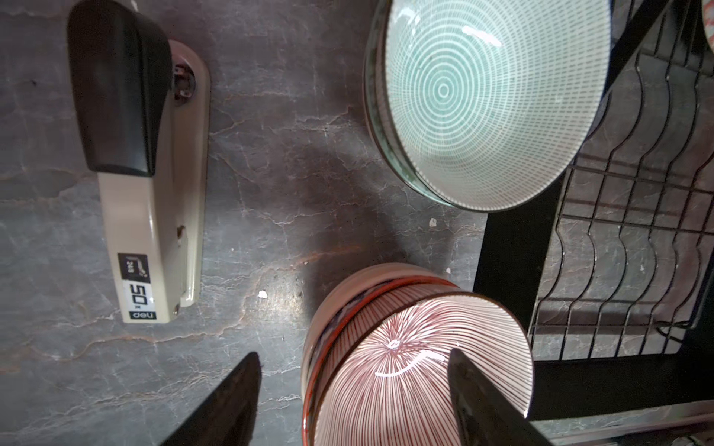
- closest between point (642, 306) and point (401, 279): point (401, 279)
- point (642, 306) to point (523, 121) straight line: 0.29 m
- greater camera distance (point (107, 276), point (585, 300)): point (585, 300)
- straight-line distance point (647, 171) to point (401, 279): 0.30 m
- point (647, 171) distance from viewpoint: 0.25 m
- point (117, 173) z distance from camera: 0.11 m
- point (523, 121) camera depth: 0.14 m
